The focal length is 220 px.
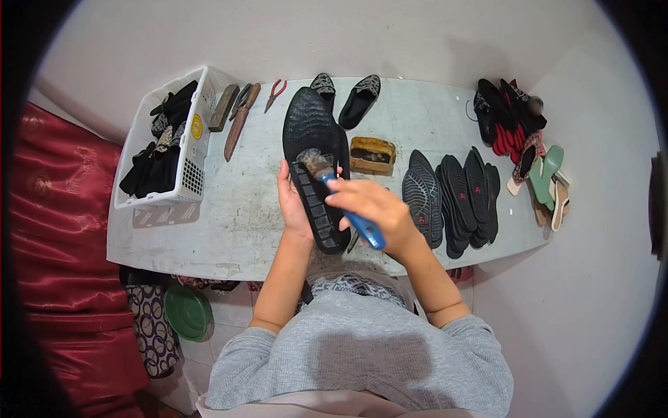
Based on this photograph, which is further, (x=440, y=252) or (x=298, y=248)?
(x=440, y=252)

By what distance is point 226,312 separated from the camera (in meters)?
1.15

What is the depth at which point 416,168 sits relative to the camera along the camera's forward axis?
0.58 metres

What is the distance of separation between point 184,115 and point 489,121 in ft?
3.59

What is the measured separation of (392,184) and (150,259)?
2.772ft

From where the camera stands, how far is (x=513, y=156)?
59.8 cm

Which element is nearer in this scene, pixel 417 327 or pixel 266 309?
pixel 417 327

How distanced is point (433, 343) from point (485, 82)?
92.4 centimetres

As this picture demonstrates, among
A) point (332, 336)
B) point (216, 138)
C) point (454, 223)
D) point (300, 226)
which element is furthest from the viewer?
point (216, 138)

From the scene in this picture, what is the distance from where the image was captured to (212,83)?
59.8cm

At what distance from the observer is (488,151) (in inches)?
24.67

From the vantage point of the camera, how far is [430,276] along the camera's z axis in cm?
28.3

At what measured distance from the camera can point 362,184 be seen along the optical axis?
9.16 inches

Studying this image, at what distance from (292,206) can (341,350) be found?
191mm

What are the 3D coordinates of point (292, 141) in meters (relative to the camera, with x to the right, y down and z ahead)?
(-0.064, -0.090, 0.280)

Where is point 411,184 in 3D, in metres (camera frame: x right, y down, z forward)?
(0.203, -0.062, 0.573)

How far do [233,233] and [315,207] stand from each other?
36.9 centimetres

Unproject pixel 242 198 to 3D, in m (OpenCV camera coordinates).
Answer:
(-0.278, -0.022, 0.572)

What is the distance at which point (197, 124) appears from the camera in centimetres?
51.9

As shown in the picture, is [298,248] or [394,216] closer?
[394,216]

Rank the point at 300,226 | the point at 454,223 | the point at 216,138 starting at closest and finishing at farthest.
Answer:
the point at 300,226, the point at 454,223, the point at 216,138

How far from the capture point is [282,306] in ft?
1.04

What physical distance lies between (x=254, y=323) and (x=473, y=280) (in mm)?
1441
